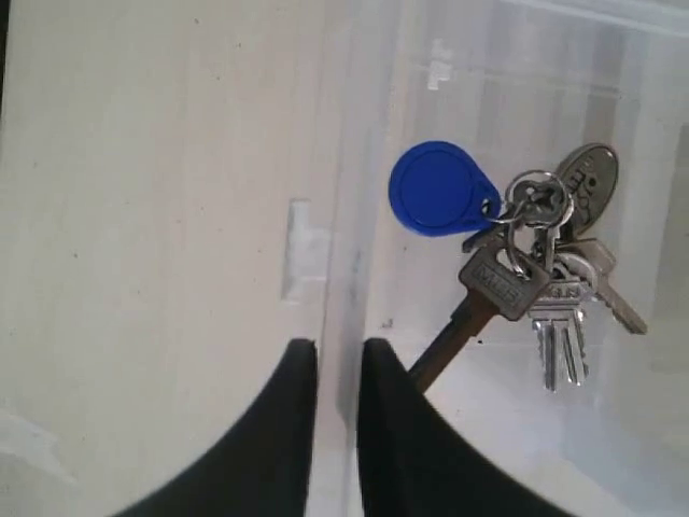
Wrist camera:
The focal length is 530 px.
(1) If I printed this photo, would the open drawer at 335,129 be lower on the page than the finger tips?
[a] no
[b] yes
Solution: [a] no
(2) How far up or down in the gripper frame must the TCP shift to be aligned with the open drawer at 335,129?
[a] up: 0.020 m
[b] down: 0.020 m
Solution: [a] up: 0.020 m
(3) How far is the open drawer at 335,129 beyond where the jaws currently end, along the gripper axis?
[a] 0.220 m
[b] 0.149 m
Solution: [a] 0.220 m
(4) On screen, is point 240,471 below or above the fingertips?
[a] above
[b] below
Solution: [b] below
